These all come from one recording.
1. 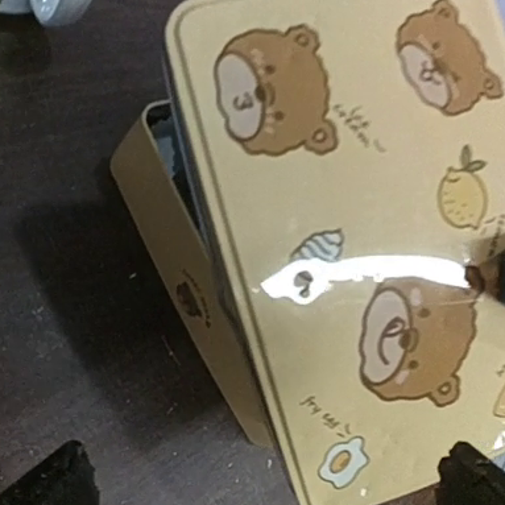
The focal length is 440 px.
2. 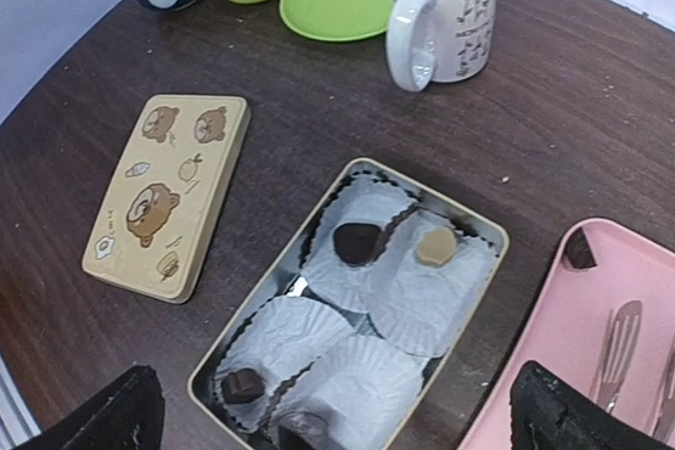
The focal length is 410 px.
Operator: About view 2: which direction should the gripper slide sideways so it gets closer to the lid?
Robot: Left
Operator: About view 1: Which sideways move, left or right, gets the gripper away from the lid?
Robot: Left
